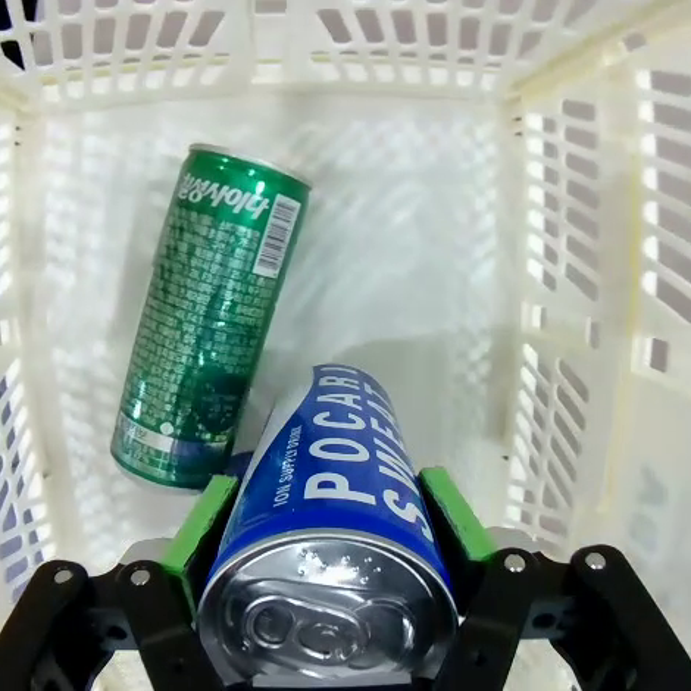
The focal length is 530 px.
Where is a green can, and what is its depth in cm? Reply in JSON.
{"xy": [238, 206], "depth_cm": 17.9}
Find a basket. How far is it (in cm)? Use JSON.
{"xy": [553, 243], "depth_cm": 20.9}
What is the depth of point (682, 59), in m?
0.116
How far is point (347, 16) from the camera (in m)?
0.147
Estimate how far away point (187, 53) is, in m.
0.169
